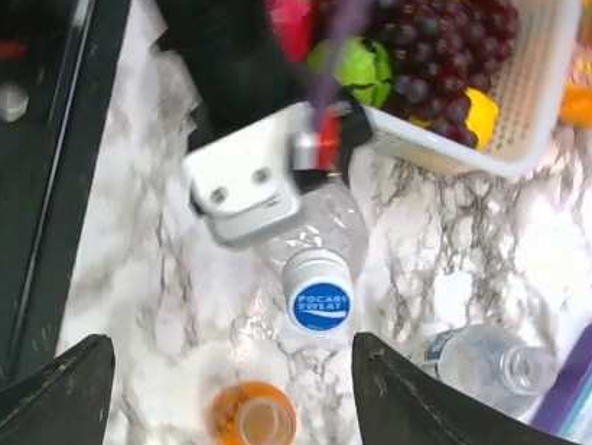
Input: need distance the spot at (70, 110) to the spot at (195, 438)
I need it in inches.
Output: About 12.8 inches apart.
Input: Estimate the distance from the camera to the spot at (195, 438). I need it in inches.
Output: Close to 18.4 inches.
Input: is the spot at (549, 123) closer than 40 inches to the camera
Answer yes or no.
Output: Yes
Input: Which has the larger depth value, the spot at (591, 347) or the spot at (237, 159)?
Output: It's the spot at (591, 347).
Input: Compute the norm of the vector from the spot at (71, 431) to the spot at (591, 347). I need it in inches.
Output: About 22.1 inches, straight-line.
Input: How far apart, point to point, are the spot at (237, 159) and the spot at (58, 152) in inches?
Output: 13.3 inches
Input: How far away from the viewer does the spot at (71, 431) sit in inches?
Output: Its depth is about 4.3 inches.
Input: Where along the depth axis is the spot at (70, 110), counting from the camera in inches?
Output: Estimated at 20.9 inches.
